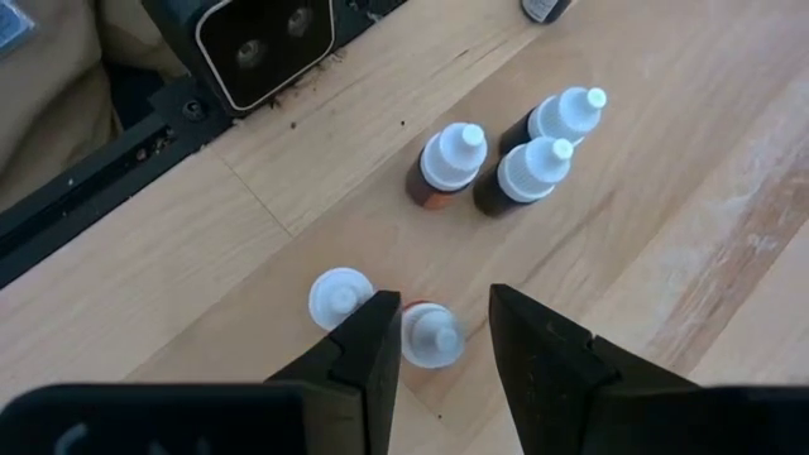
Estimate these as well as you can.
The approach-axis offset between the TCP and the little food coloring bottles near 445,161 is 0.8in.
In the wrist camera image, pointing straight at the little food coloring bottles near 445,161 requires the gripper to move up.
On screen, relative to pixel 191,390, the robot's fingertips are higher.
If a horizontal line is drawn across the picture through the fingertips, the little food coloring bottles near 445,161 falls above it.
